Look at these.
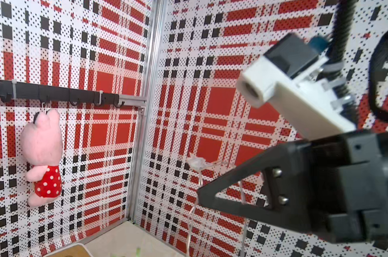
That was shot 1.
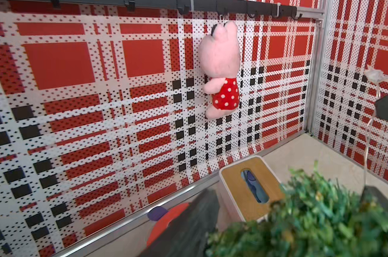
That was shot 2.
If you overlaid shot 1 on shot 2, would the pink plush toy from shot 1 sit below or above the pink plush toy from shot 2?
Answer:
Below.
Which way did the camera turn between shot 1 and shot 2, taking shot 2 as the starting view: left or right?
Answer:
Right.
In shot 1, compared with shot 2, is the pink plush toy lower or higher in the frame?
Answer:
Lower.
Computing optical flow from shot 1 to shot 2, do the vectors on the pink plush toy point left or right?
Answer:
Right.
